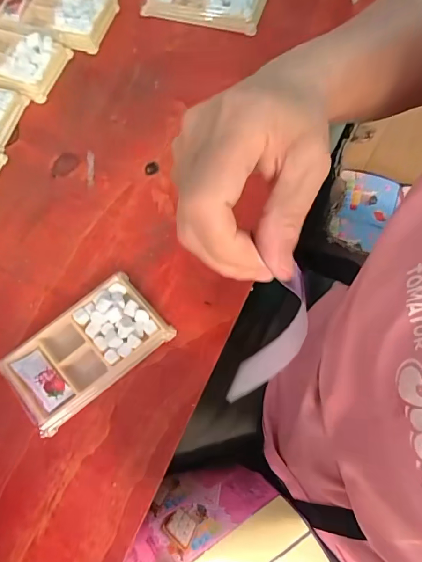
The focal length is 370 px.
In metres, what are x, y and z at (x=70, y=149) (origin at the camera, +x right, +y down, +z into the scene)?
(-0.152, -0.129, 0.412)

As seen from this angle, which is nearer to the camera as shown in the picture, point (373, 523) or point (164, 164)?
point (373, 523)

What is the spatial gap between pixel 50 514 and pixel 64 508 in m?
0.011

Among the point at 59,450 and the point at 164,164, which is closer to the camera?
the point at 59,450

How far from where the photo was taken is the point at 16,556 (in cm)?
22.9

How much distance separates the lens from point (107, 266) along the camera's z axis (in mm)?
351

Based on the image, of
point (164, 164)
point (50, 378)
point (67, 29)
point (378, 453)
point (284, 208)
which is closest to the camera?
point (284, 208)

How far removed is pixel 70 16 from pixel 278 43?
0.243 metres

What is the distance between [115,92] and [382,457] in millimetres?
444

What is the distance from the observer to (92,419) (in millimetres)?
284

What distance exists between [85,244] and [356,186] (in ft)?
2.768

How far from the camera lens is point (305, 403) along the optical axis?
32.4cm

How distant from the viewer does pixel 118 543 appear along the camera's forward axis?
0.240m

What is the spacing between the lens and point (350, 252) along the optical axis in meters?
0.768

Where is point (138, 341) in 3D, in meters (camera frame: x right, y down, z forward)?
(-0.064, 0.057, 0.306)

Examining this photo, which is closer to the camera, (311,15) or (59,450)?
(59,450)

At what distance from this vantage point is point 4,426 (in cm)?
27.8

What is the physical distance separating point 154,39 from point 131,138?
0.143 meters

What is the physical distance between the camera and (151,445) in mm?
279

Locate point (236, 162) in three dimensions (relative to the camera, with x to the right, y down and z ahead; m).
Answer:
(0.008, -0.043, 0.163)

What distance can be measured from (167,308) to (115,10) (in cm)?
38.4

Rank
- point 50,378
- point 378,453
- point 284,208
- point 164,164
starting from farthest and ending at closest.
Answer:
1. point 164,164
2. point 50,378
3. point 378,453
4. point 284,208

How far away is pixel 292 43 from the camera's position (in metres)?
0.502
